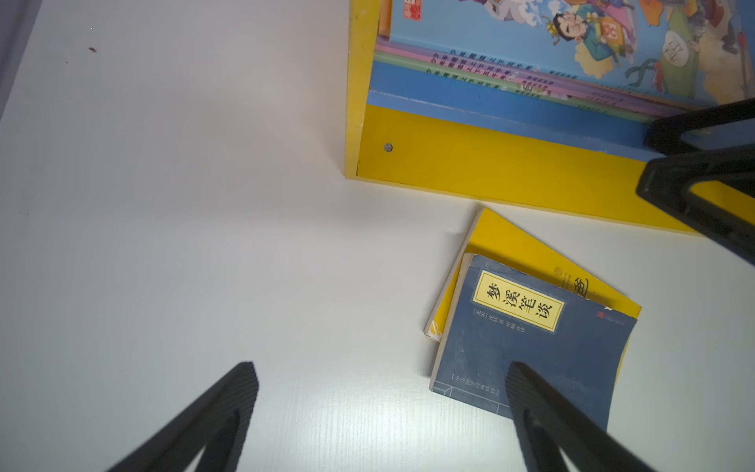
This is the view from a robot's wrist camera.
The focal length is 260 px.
In a top-to-bottom list of what's in the photo, would the yellow book at (496, 240) be placed after the navy book at (515, 318)? -> No
Using clock directions with 12 straight ahead, is the light blue cover at (685, 53) nearer 3 o'clock or 9 o'clock for someone in front of the camera facing it? -> 9 o'clock
If you slide a sheet of paper down over the printed photo from its top edge, which of the navy book at (515, 318) or the yellow book at (496, 240) gets hidden first? -> The yellow book
